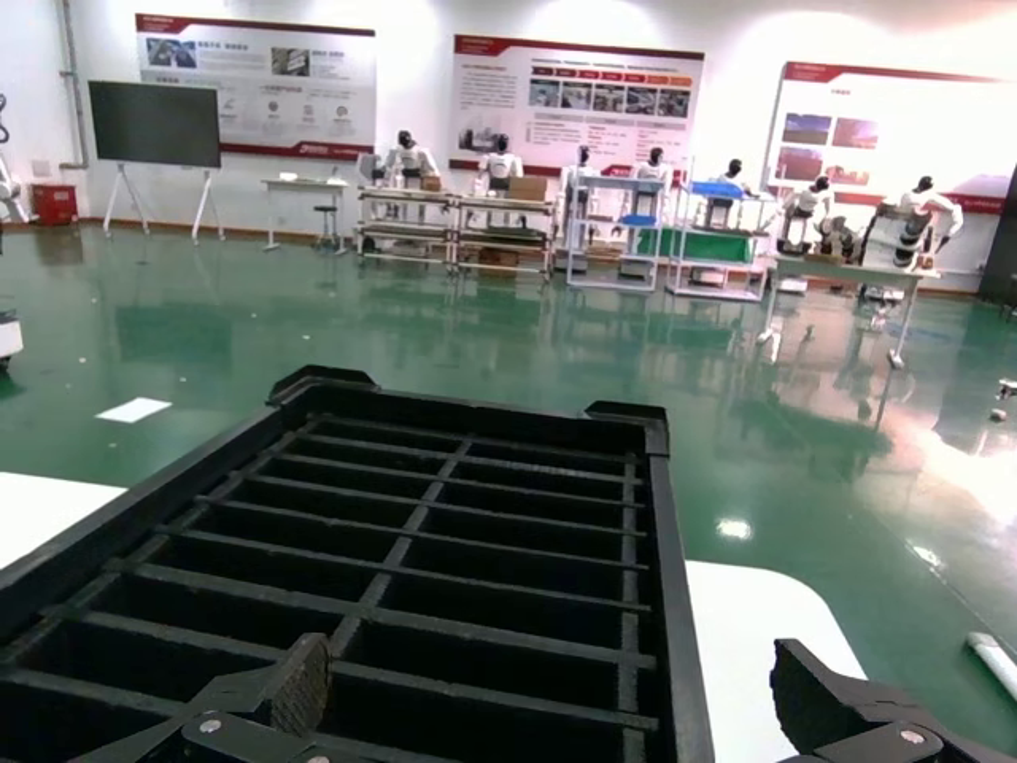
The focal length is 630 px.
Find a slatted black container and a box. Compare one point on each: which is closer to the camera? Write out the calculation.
Slatted black container: at (482, 555), depth ≈ 39.5 cm
Box: at (54, 202), depth ≈ 644.3 cm
Depths: 39.5 < 644.3
Answer: slatted black container
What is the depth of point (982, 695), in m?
1.500
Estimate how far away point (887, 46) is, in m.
5.635
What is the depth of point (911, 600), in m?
1.842
